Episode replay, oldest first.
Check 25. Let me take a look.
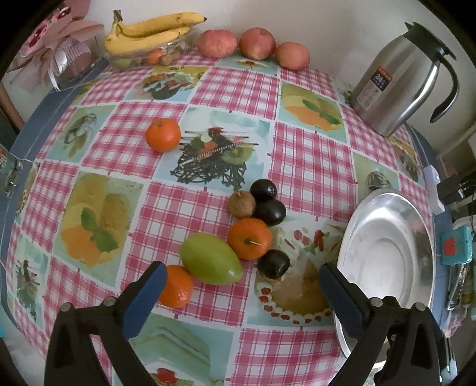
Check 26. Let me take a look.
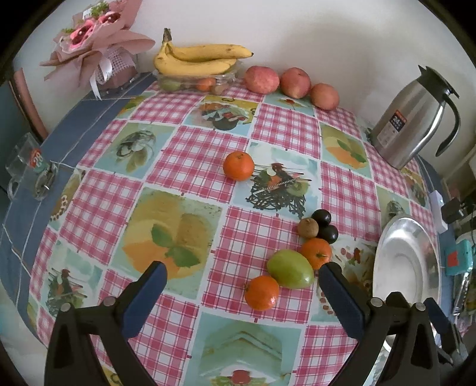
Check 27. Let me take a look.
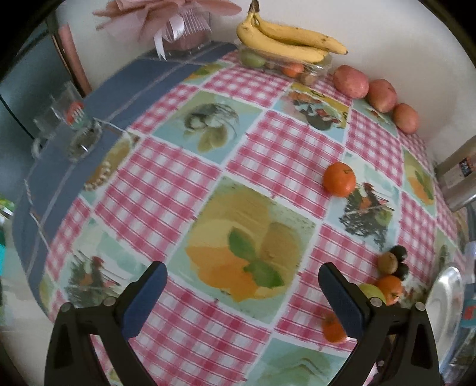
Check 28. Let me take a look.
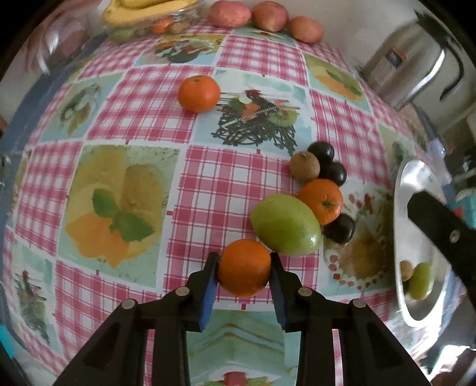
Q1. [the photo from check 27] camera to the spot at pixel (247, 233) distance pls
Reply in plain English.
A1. From where the picture was taken, the spot at pixel (247, 233) is about 17.4 cm away.

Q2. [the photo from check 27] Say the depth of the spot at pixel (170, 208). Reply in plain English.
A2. The distance from the camera to the spot at pixel (170, 208) is 17.9 cm.

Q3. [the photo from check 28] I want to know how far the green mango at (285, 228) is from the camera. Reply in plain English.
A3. By my estimate, the green mango at (285, 228) is 10.9 cm from the camera.

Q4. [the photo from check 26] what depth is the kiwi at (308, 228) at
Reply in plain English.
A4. Seen from the camera, the kiwi at (308, 228) lies at a depth of 19.9 cm.

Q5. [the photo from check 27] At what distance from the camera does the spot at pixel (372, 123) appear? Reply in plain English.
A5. The spot at pixel (372, 123) sits 24.7 cm from the camera.

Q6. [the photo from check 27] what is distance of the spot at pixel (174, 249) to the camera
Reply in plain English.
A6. The spot at pixel (174, 249) has a depth from the camera of 16.5 cm.

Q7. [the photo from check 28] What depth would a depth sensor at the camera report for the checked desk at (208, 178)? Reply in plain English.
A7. The checked desk at (208, 178) sits 14.2 cm from the camera.

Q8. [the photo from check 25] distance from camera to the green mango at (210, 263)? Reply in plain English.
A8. The depth of the green mango at (210, 263) is 12.9 cm.

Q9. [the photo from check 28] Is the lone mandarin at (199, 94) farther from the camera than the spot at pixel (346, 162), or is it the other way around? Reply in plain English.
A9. Of the lone mandarin at (199, 94) and the spot at pixel (346, 162), the more distant from the viewpoint is the spot at pixel (346, 162).

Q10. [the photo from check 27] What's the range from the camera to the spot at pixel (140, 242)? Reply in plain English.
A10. The distance from the camera to the spot at pixel (140, 242) comes out to 16.4 cm.

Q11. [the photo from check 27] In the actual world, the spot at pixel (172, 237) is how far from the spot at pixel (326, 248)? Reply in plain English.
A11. The distance separating the spot at pixel (172, 237) and the spot at pixel (326, 248) is roughly 15.6 cm.

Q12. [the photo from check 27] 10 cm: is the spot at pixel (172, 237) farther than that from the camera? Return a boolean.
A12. true

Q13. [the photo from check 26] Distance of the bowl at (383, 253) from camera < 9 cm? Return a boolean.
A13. false

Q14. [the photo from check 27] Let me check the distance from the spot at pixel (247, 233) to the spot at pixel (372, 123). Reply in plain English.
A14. Between the spot at pixel (247, 233) and the spot at pixel (372, 123), the distance is 31.0 cm.

